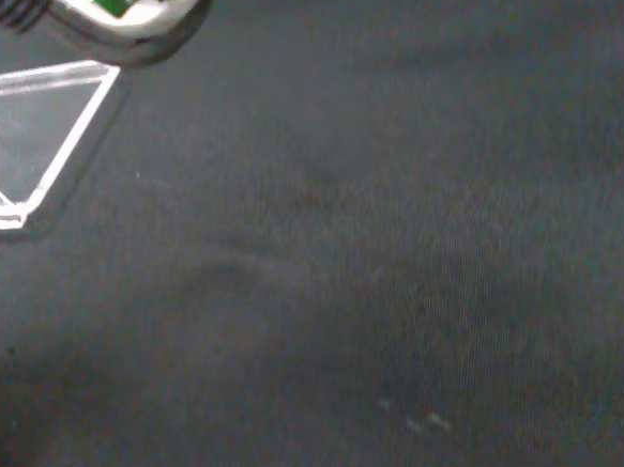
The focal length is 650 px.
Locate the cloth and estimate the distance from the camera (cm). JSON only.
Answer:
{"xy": [390, 243], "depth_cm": 20.5}

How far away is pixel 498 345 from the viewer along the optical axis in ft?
0.56

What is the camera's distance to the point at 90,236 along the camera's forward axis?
25.8 centimetres

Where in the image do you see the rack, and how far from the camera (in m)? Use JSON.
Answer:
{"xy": [36, 135], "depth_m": 0.311}

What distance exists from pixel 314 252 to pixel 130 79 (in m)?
0.16

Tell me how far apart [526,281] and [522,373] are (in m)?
0.03

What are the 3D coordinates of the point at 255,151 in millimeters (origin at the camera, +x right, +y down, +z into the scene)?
(-22, -32, 256)

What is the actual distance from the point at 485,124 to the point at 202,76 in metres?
0.14

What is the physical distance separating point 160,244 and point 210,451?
3.42 inches

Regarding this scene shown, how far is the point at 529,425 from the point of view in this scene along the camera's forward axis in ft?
0.51

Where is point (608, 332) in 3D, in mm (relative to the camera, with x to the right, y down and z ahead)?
(73, 25, 164)

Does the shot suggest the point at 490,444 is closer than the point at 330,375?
Yes

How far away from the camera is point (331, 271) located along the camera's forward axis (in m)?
0.21

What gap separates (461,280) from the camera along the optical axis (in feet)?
0.62

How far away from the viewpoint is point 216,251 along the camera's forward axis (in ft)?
0.75

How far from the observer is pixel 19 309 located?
245 mm

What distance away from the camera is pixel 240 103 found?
0.914 feet

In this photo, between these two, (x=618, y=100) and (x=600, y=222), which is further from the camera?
(x=618, y=100)

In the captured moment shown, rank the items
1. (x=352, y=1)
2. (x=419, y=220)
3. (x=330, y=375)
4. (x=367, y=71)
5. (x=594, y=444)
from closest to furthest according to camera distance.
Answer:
(x=594, y=444) → (x=330, y=375) → (x=419, y=220) → (x=367, y=71) → (x=352, y=1)
